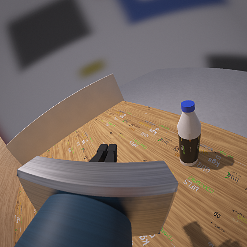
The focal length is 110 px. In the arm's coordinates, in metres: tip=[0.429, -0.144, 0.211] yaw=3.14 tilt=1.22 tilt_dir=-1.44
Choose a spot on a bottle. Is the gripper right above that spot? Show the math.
Bottle: at (188, 134)
Going straight down, the gripper lands at: (143, 199)
Error right in the image ≈ 0.141 m
Error up in the image ≈ 0.061 m
Image right, in the arm's axes = (cos(yaw), sin(yaw)) = (cos(3.14), sin(3.14)) = (-1.000, 0.002)
Image up, in the arm's axes = (-sin(yaw), cos(yaw)) = (-0.002, -1.000)
Move = error right × image right + error up × image up = 0.141 × (-1.000, 0.002) + 0.061 × (-0.002, -1.000) = (-0.141, -0.061) m
Goal = tip + move = (0.429, -0.144) + (-0.141, -0.061) = (0.288, -0.205) m
Distance to move = √((-0.141)² + (-0.061)²) = 0.154 m
Lined up (within 0.02 m)? 0.154 ≥ 0.02, so no
